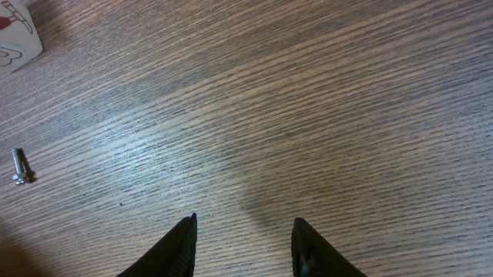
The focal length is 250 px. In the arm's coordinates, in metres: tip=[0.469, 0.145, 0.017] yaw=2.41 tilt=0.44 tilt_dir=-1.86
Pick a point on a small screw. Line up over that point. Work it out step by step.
Small screw: pixel (21, 176)
Where the gripper would land: (255, 208)
Gap right in the picture ≈ -0.141 m
Gap up in the picture ≈ 0.009 m
Picture right, in the arm's axes = (cos(yaw), sin(yaw)) = (cos(2.41), sin(2.41)) = (-0.744, 0.668)
Picture up, in the arm's axes = (-sin(yaw), cos(yaw)) = (-0.668, -0.744)
Move = gap right × picture right + gap up × picture up = -0.141 × (-0.744, 0.668) + 0.009 × (-0.668, -0.744) = (0.099, -0.101) m
New position = tip + move = (0.469, 0.145) + (0.099, -0.101) = (0.568, 0.044) m
Distance to move = √(0.099² + (-0.101)²) = 0.141 m
Lined up before moving (within 0.02 m)? 0.141 ≥ 0.02, so no
